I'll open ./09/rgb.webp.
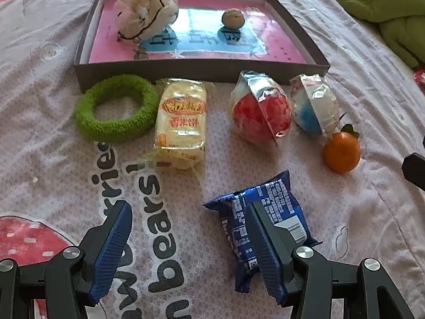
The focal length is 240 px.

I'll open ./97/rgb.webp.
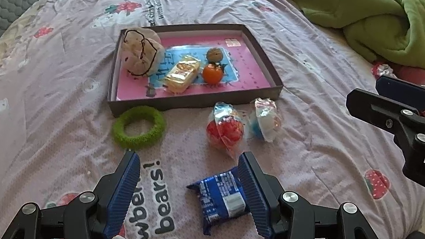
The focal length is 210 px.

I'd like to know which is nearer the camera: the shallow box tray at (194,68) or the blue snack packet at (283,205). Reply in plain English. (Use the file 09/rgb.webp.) Of the shallow box tray at (194,68) and the blue snack packet at (283,205), nearest the camera position is the blue snack packet.
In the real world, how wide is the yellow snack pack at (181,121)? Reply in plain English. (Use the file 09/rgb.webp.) The breadth of the yellow snack pack at (181,121) is about 3.8 cm.
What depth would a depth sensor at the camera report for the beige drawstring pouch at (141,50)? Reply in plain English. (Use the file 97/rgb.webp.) The z-distance from the camera to the beige drawstring pouch at (141,50) is 37.4 cm.
